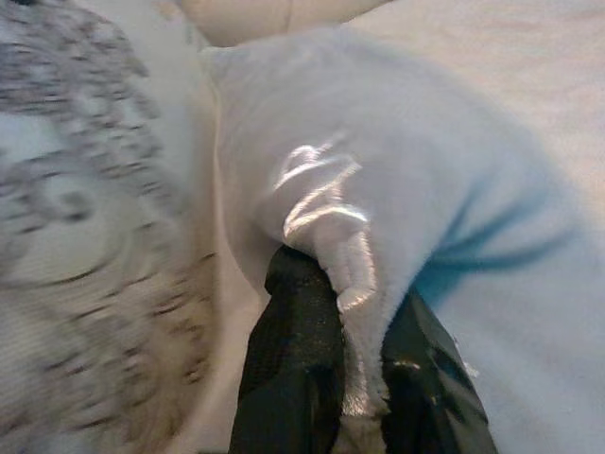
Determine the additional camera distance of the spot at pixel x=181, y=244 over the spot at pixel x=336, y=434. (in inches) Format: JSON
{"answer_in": 4.9}
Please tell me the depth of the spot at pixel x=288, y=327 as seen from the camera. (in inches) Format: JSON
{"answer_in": 2.4}
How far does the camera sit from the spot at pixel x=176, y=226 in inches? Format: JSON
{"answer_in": 7.5}
